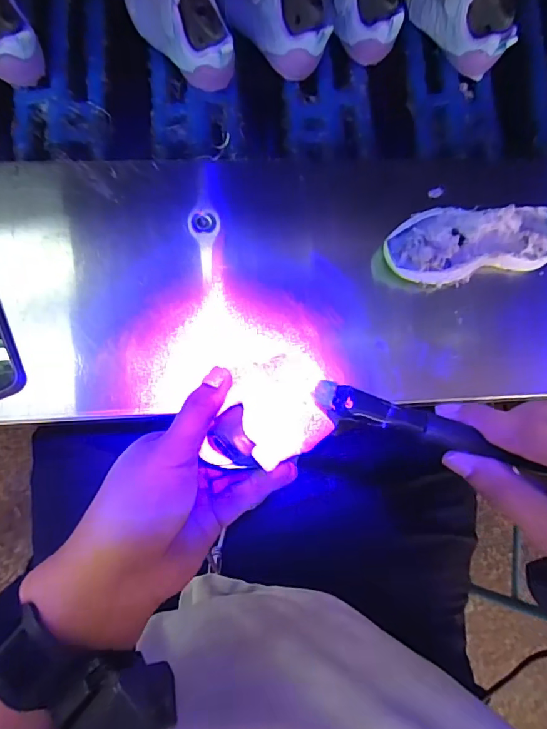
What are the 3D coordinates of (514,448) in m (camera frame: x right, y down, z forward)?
(0.120, 0.043, 0.239)

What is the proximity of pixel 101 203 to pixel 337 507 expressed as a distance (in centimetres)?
41.5

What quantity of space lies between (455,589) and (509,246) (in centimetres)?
36.7

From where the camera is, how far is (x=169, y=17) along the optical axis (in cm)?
45.3

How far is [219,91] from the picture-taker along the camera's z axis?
0.499 metres

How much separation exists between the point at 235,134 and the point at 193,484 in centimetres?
40.2

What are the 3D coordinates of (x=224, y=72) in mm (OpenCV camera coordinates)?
(-52, -297, 487)

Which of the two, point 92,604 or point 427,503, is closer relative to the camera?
point 92,604

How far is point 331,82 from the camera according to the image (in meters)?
0.527

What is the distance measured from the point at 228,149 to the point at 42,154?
19.1 cm

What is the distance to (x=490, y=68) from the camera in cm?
54.3

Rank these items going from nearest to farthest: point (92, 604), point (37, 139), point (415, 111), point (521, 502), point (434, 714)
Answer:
point (92, 604) → point (521, 502) → point (434, 714) → point (37, 139) → point (415, 111)

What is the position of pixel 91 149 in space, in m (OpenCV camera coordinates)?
(-0.188, -0.220, 0.478)

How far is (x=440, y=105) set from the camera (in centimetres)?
55.1

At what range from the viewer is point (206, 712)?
271mm

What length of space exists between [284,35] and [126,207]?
0.235 metres

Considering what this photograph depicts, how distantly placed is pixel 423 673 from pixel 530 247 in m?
0.378

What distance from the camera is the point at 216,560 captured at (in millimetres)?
468

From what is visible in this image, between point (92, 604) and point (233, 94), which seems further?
point (233, 94)

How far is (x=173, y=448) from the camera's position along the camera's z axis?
0.251 metres

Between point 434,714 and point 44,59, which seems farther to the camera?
point 44,59

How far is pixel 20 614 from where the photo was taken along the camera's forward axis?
0.204 metres

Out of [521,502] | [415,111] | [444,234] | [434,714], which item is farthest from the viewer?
[415,111]
